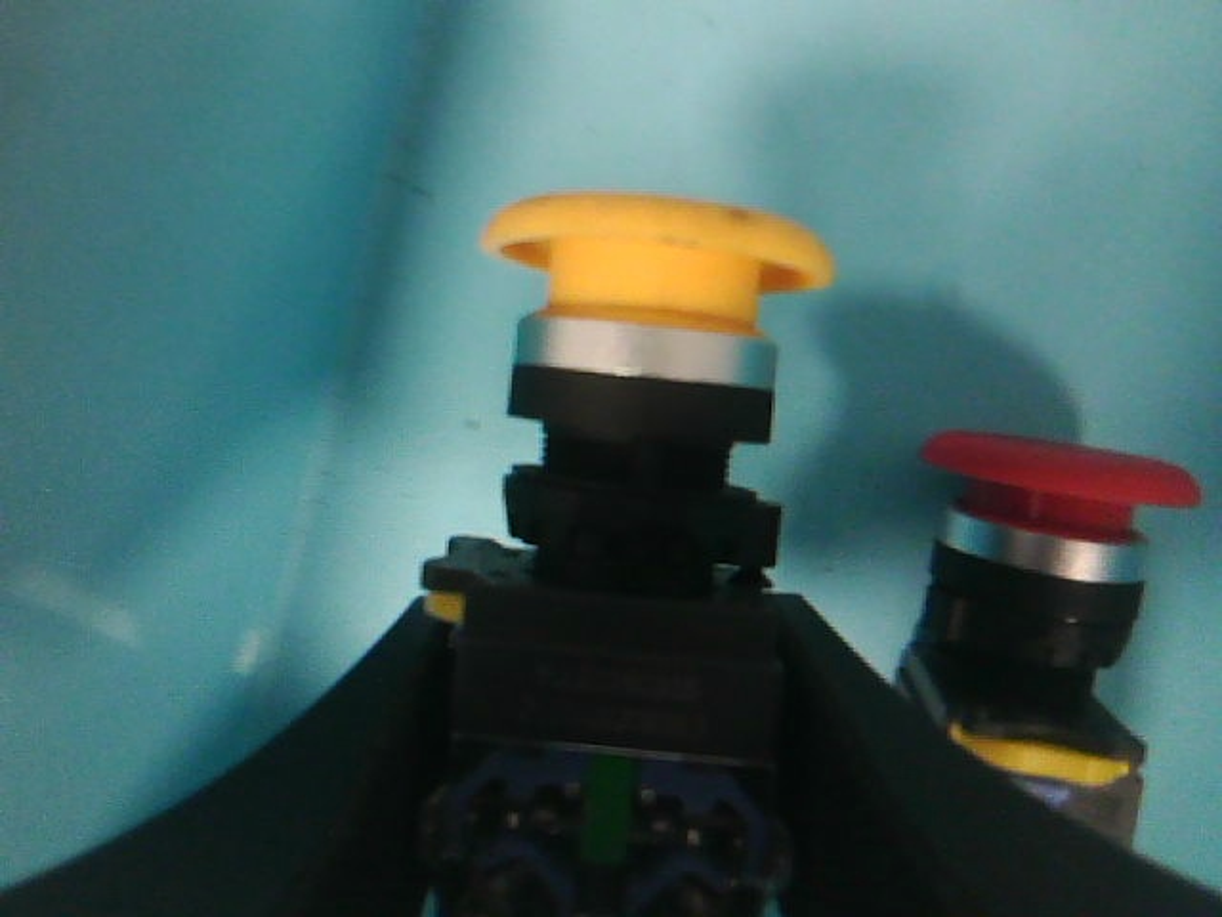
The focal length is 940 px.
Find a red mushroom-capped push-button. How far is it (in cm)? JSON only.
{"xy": [1058, 488], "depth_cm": 13.8}
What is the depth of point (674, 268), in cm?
9.8
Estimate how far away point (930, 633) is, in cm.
15.3
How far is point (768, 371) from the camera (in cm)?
10.0
